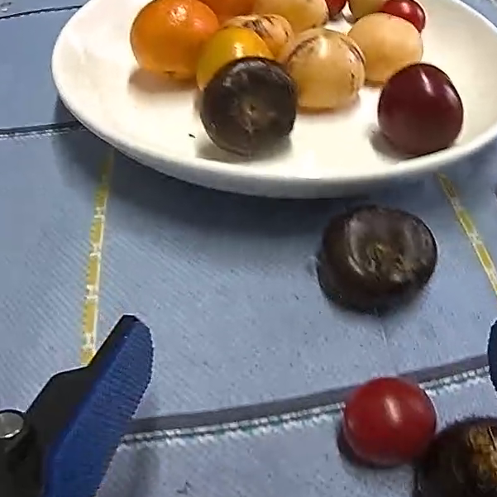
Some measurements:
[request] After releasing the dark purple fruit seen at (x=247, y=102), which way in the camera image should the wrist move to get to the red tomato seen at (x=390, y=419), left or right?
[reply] right
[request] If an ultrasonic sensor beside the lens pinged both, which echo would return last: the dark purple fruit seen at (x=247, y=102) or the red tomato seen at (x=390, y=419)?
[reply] the dark purple fruit
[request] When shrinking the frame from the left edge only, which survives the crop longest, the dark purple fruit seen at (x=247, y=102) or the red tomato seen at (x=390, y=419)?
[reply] the red tomato
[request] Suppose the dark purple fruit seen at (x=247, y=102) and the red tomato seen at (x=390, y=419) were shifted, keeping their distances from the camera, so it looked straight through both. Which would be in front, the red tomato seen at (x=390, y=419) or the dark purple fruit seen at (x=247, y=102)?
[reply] the red tomato
